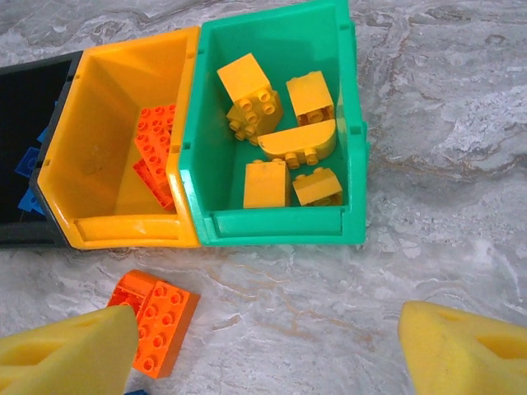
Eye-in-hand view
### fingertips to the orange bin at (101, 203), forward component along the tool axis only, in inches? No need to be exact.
approximately 8 in

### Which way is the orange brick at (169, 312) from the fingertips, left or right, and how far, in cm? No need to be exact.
left: 7 cm

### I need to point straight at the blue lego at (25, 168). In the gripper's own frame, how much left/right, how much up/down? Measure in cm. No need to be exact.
left: 26 cm / down: 4 cm

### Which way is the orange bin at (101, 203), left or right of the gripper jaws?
left

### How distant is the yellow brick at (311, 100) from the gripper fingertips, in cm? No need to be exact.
approximately 21 cm

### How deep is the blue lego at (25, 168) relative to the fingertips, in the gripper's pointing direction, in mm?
approximately 251 mm

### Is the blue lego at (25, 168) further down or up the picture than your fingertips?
up

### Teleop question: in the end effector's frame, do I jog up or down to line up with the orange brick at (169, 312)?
down

